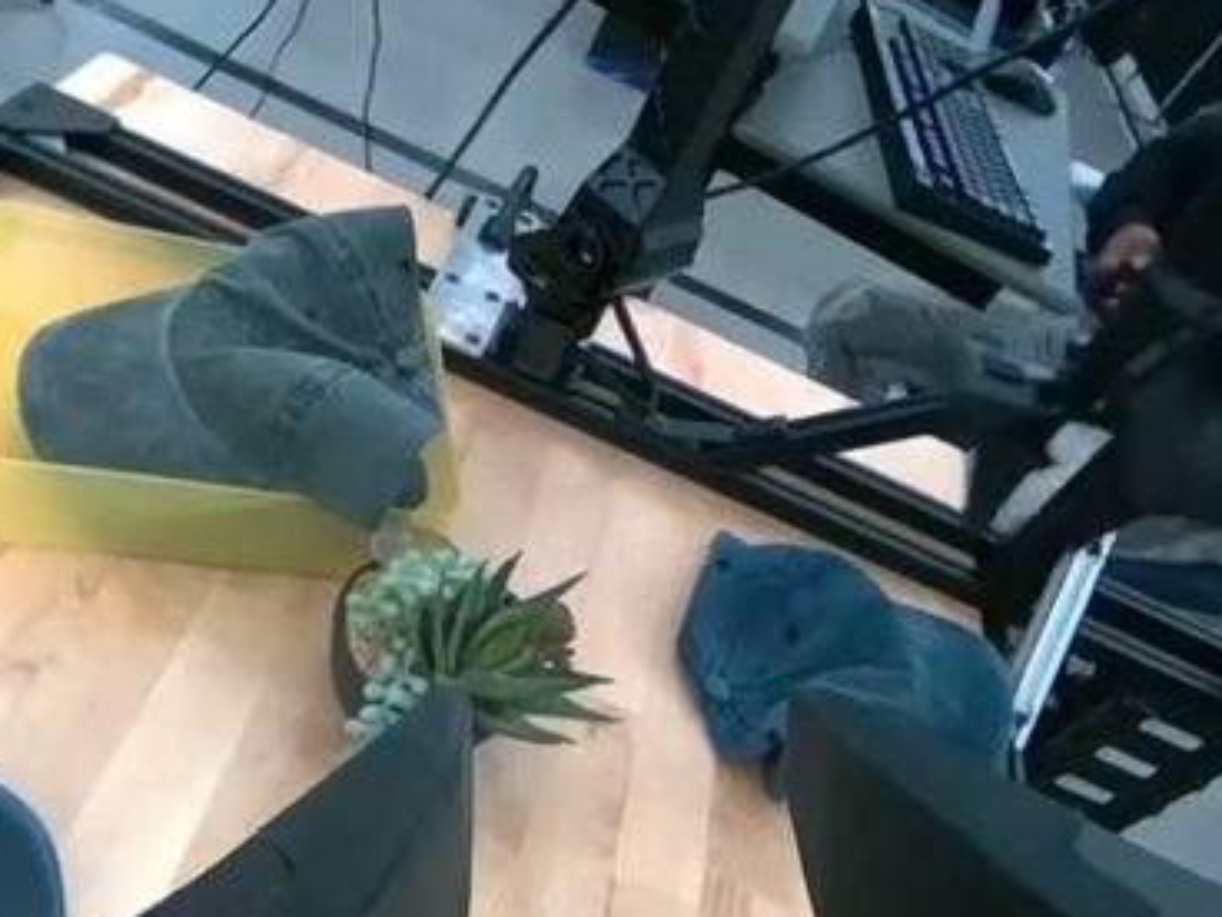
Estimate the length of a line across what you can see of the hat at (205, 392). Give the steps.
Physical size ≈ 19.8 cm
Edges: (25, 421), (429, 358)
Apparent size = √((429 − 25)² + (421 − 358)²) = 409 px
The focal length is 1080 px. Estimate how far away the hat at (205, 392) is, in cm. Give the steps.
Depth = focal length × physical size ÷ apparent size = 1080 × 19.8 ÷ 409 = 52.3 cm
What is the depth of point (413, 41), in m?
2.862
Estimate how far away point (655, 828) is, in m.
0.546
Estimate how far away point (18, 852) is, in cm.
40.7
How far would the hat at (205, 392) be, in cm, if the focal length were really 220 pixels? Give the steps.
Depth = focal length × physical size ÷ apparent size = 220 × 19.8 ÷ 409 = 10.7 cm
